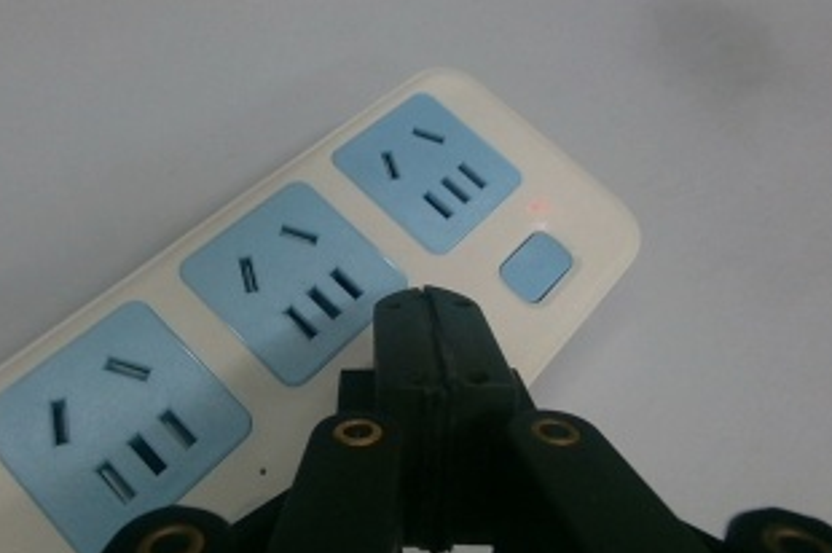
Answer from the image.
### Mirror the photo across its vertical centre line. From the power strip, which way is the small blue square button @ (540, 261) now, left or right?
left

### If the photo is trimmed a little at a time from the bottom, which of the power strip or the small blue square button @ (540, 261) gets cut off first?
the power strip

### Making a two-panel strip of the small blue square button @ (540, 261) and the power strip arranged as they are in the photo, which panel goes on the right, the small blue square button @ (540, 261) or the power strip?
the small blue square button

